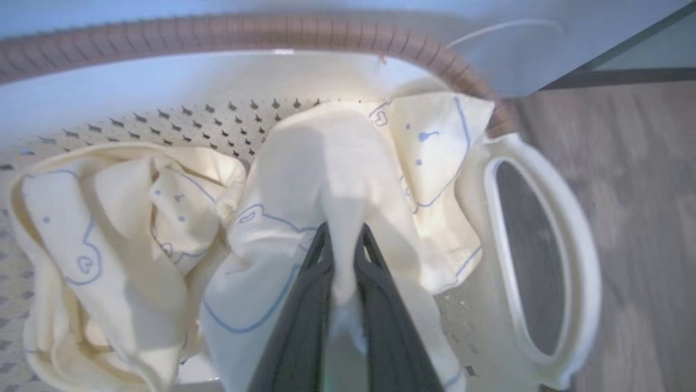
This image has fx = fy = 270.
Along the camera's viewing axis, how much farther is the spot at (x=607, y=56) than the spot at (x=553, y=49) (cm)? Roughly is fine. Answer in JSON.
Answer: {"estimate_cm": 4}
Which is more close to camera, the spot at (x=584, y=42) or the spot at (x=80, y=50)? Answer in JSON.
Answer: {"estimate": "spot at (x=80, y=50)"}
distance from camera to the spot at (x=105, y=92) (cm)? Roughly is fine. Answer in JSON.
Answer: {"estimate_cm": 13}
How much is the distance from the spot at (x=105, y=92) to the spot at (x=80, y=50) (cm)? Roughly is fine. Answer in JSON.
Answer: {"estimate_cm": 2}
the depth at the spot at (x=255, y=54) (cm)? Roughly is fine. Answer in JSON.
Answer: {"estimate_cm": 12}
